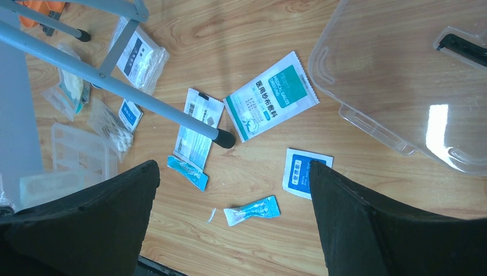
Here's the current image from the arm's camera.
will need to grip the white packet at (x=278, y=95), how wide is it 5.8 cm.
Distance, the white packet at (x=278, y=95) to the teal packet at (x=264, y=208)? 13.4 cm.
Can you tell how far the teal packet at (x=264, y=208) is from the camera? 29.4 cm.
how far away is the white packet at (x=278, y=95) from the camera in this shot 26.8 cm.
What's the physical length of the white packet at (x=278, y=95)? 10.1 cm.
